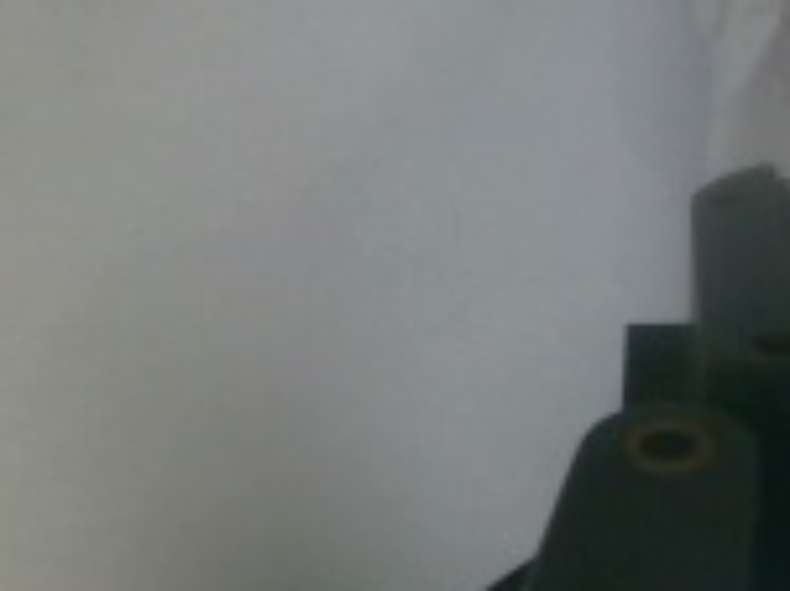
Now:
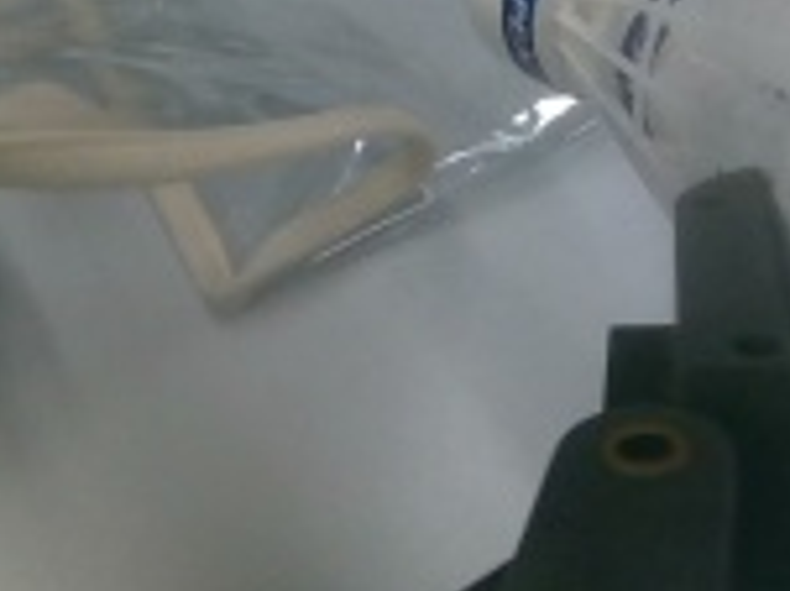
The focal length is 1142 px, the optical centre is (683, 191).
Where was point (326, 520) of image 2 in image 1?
[19, 45]
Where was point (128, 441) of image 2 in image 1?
out of view
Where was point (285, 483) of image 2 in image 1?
out of view
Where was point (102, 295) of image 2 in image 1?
out of view
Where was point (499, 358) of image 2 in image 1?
out of view
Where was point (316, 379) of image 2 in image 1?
out of view
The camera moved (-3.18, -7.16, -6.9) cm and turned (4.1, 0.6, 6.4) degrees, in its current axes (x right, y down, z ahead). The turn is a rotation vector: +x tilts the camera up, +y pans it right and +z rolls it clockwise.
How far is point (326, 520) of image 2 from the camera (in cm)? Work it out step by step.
In image 1: (19, 45)
Lens distortion: small
With the camera's turn undone = (19, 45) rotated by (-4.1, -0.6, -6.4) degrees = (-2, 202)
Parallax in x = -2 - 326 = -328 px
Pixels from centre = -2 - 683 = -685 px
Depth = (focal length * move right - pixels from centre * move ahead) / parallax = (1142 * (-3.18) - (-685) * (-6.9)) / (-328) = (-3631.56 - 4726.5) / (-328) = -8358.06 / (-328) = 25.5 cm
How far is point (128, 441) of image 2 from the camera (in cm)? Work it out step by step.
In image 1: out of view, so can't triangulate
Depth by eye: about 27.4 cm
